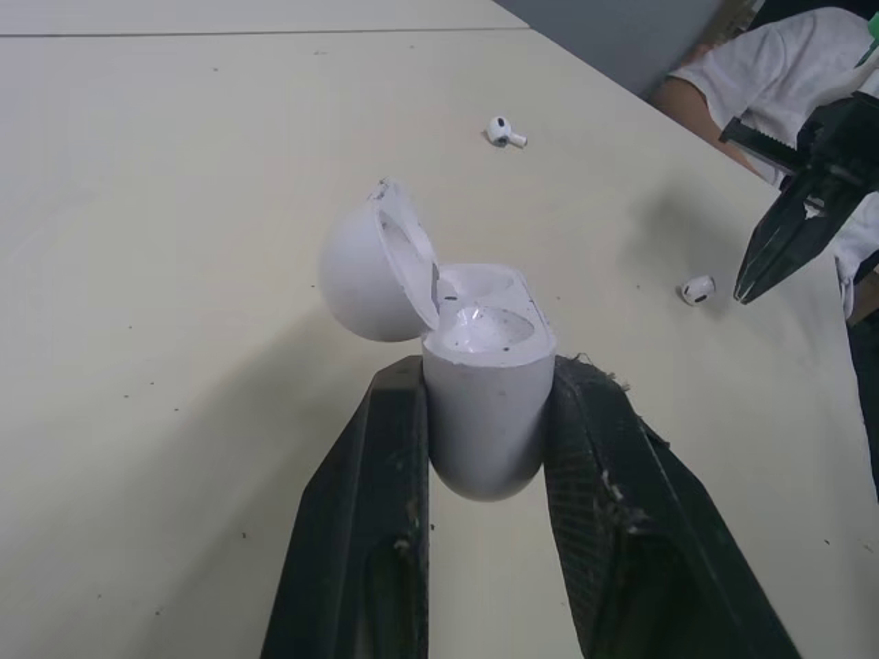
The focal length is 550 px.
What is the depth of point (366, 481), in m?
0.065
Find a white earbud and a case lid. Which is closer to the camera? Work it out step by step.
White earbud: pixel (499, 131), depth ≈ 31.8 cm
Case lid: pixel (379, 273), depth ≈ 7.9 cm
Comparison: 7.9 < 31.8
Closer to the camera: case lid
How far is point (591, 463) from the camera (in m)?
0.067
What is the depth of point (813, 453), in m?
0.247
